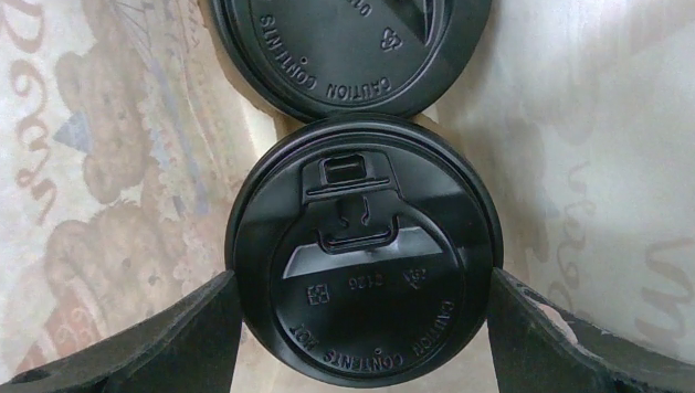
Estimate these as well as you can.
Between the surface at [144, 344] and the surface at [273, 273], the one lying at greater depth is the surface at [273, 273].
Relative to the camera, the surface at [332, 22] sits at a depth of 0.152m.
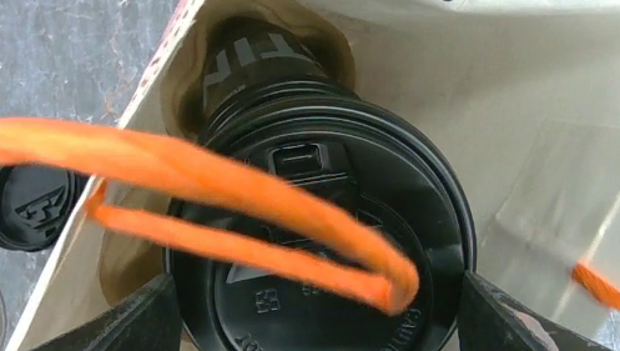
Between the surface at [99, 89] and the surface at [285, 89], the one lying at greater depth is the surface at [99, 89].
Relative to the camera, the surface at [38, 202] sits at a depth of 0.431m.
